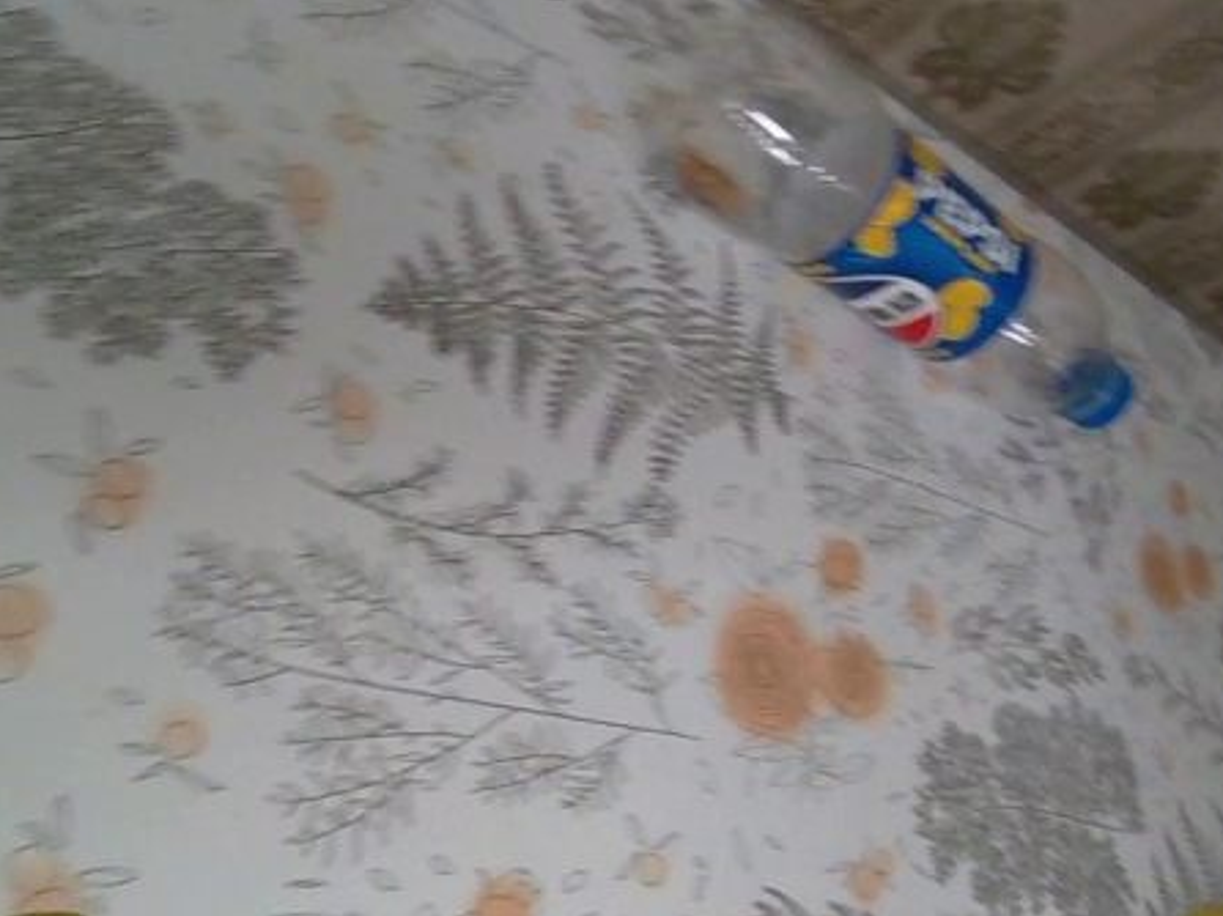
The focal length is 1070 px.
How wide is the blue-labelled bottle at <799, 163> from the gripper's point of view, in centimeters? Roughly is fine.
5 centimeters

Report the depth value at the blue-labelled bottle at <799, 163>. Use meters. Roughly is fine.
0.34 meters

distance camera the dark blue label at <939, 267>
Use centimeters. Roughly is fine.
36 centimeters

